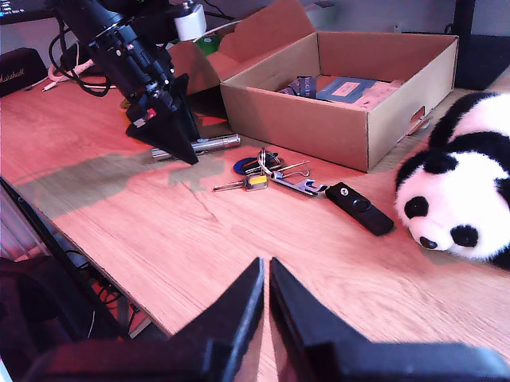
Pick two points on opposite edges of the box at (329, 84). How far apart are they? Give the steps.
True size ≈ 31.1 cm
Edges: (185, 52), (432, 108)
Apparent size = √((432 − 185)² + (108 − 52)²) = 253 px
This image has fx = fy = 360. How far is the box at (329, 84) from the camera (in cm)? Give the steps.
Depth = focal length × true size ÷ apparent size = 360 × 31.1 ÷ 253 = 44.3 cm
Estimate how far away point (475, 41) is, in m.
0.557
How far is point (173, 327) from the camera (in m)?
0.265
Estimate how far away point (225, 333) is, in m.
0.081
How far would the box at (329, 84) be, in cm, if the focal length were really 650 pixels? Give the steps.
Depth = focal length × true size ÷ apparent size = 650 × 31.1 ÷ 253 = 79.9 cm
